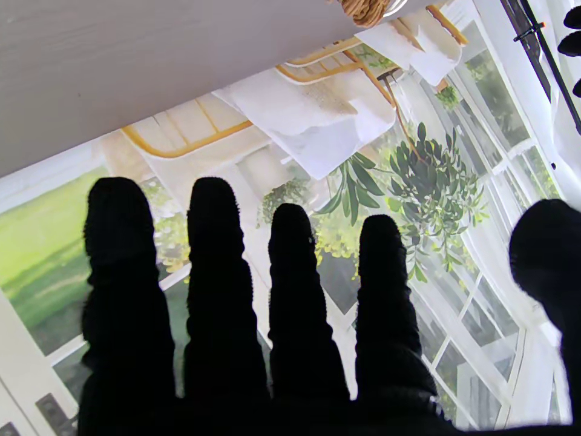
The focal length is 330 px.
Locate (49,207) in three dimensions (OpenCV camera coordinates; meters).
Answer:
(-0.294, -0.013, 0.391)

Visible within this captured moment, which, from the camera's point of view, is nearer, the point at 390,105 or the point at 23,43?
the point at 23,43

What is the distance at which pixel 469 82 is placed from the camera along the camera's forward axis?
2.977 ft

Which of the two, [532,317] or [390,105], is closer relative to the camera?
[390,105]

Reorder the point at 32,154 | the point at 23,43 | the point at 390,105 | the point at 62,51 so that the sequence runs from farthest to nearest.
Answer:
the point at 390,105 > the point at 32,154 > the point at 62,51 > the point at 23,43

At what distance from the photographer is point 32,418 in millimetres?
338

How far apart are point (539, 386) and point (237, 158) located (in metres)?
0.893

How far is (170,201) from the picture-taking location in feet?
1.485

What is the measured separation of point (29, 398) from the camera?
1.117ft

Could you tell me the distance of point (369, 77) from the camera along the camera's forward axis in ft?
2.256

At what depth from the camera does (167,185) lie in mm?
456

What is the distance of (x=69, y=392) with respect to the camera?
35.5 cm

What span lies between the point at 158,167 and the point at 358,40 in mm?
510

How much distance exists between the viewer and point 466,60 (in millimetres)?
919

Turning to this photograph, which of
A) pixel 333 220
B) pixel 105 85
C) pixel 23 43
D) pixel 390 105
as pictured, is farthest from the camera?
pixel 390 105

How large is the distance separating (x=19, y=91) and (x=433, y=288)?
0.734m

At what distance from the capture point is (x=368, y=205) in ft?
2.133

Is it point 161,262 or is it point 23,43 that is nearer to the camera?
point 23,43

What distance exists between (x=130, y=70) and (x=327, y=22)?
13.50 inches

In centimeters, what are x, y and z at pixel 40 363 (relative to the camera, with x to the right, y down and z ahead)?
(-27.4, 16.0, 35.1)

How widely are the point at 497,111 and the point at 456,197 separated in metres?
0.337

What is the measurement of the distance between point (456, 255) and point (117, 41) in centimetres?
76.4

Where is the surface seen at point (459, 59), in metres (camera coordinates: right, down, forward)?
(0.439, -0.413, 0.870)
